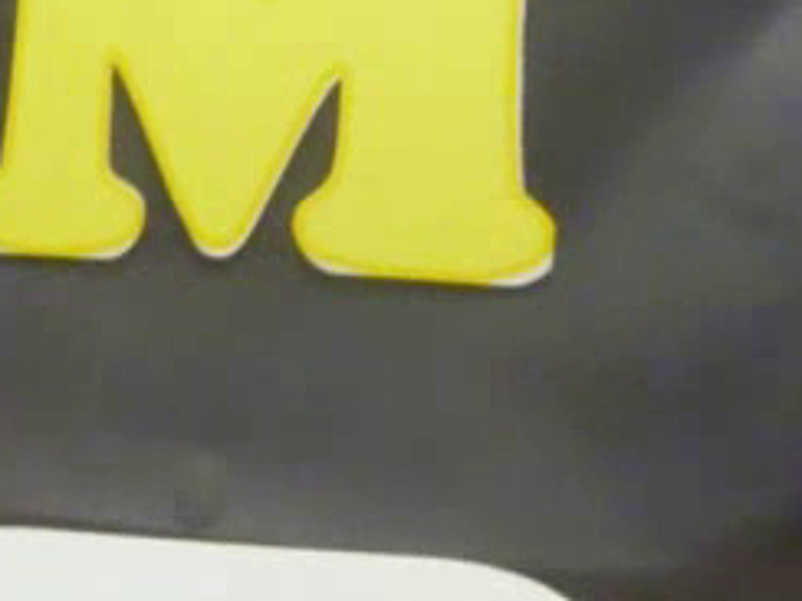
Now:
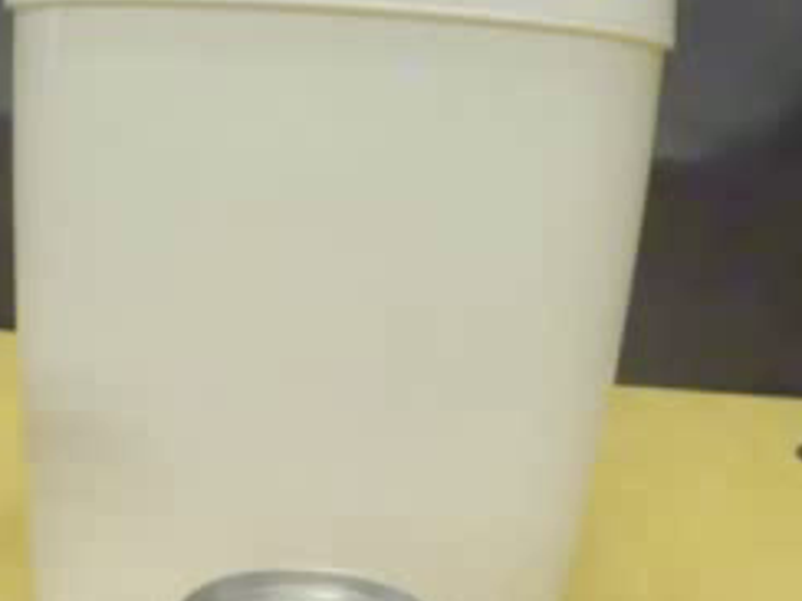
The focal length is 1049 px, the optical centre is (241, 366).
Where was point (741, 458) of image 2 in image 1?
out of view
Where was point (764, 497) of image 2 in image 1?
out of view
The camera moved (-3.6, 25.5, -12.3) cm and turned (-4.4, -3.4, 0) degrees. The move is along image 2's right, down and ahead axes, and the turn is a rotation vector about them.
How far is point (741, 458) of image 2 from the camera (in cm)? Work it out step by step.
In image 1: out of view, so can't triangulate
Estimated depth ≈ 61.8 cm
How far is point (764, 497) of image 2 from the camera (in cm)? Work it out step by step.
In image 1: out of view, so can't triangulate
Estimated depth ≈ 55.6 cm
